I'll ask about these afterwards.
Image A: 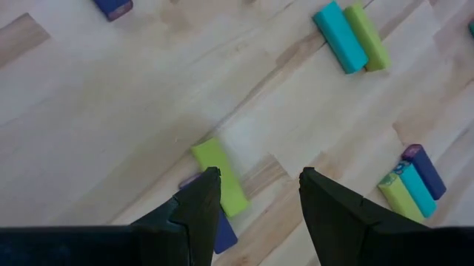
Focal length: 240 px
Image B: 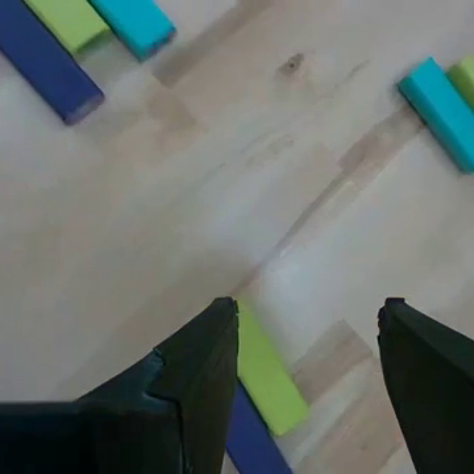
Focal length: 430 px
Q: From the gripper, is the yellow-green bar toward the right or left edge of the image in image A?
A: right
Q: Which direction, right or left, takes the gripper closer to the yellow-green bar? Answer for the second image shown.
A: left
